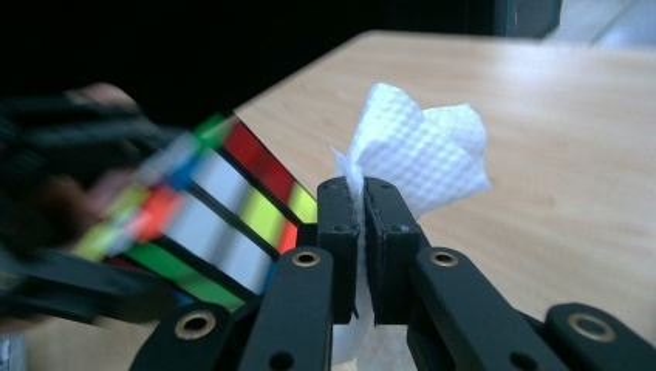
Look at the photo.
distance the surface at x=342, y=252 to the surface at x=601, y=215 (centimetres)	22.6
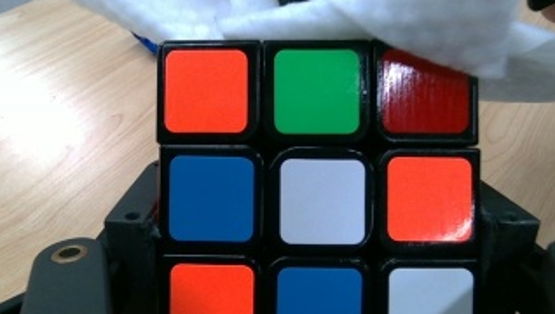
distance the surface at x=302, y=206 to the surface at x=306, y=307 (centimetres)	2.0
